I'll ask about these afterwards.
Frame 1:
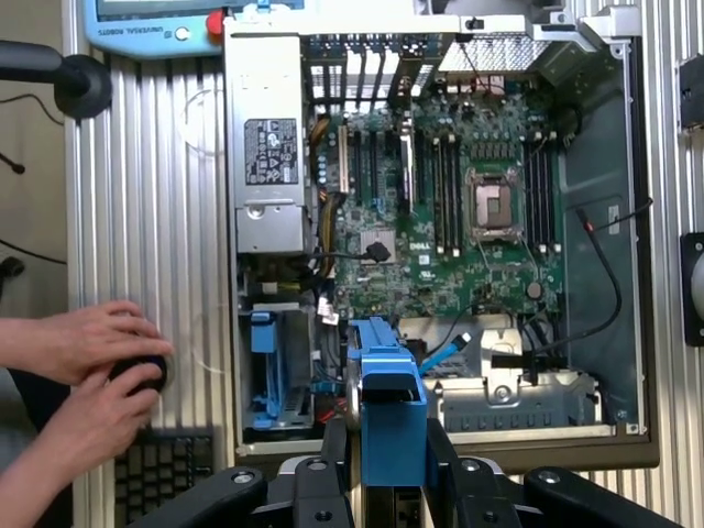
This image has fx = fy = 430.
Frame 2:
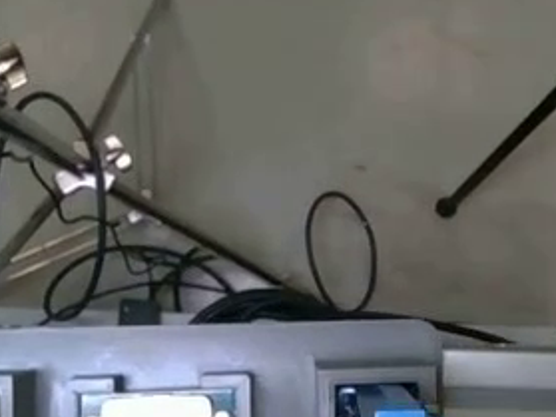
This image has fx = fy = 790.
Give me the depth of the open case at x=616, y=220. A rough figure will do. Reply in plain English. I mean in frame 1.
The estimated depth of the open case at x=616, y=220 from the camera is 0.44 metres.
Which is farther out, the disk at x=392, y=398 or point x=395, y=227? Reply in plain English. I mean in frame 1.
Of the disk at x=392, y=398 and point x=395, y=227, the one sitting further away is point x=395, y=227.
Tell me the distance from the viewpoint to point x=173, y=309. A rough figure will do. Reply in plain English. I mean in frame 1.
The estimated depth of point x=173, y=309 from the camera is 0.58 metres.
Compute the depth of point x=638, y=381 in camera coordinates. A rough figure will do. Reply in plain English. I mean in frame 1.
Along the camera's viewing axis, point x=638, y=381 is 0.43 metres out.
